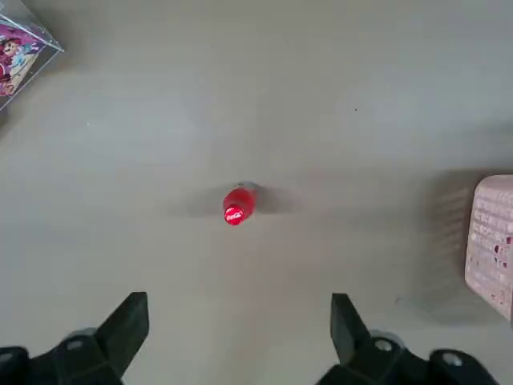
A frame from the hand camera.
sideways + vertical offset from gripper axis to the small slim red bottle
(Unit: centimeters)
2.5 centimeters to the left, then 0.3 centimeters up

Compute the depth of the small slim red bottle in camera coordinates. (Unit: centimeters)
Roughly 46.6 centimeters

